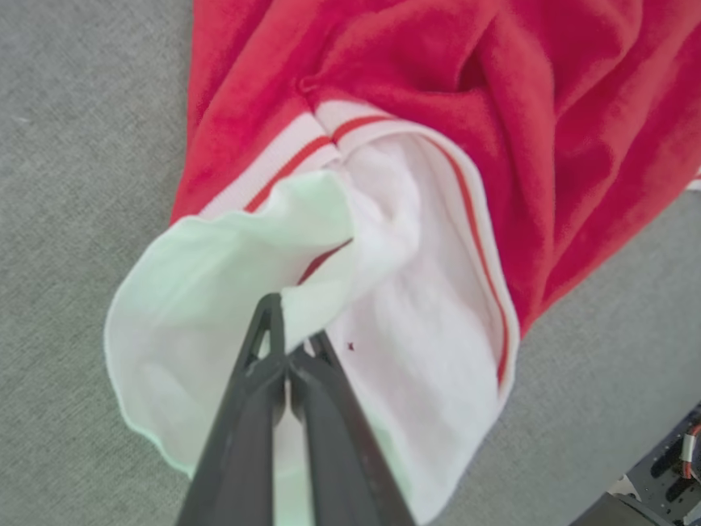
Comparing the point at (223, 311) with the point at (530, 413), the object at greater depth is the point at (530, 413).
Of the point at (637, 292) and the point at (631, 16), the more distant from the viewpoint is the point at (637, 292).
Along the camera's viewing axis, the point at (150, 10) is 4.4 inches out.
The point at (435, 309) lies at roughly 4.8 inches from the camera.
